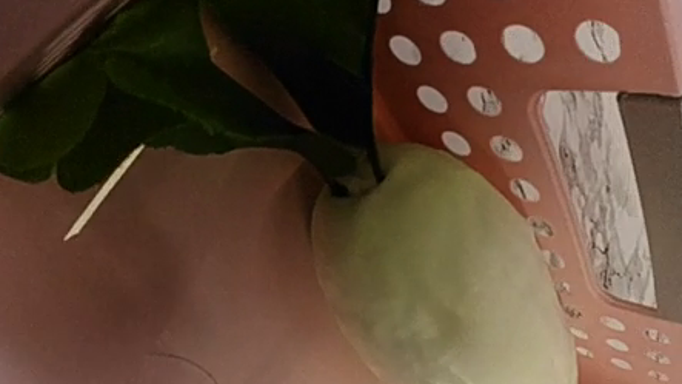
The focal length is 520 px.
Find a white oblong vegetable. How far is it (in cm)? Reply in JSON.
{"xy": [433, 270], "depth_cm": 11.3}
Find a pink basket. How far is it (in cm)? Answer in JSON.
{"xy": [25, 364], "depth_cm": 9.3}
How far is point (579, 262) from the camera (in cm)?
12.6
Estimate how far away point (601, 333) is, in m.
0.143
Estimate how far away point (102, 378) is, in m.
0.105
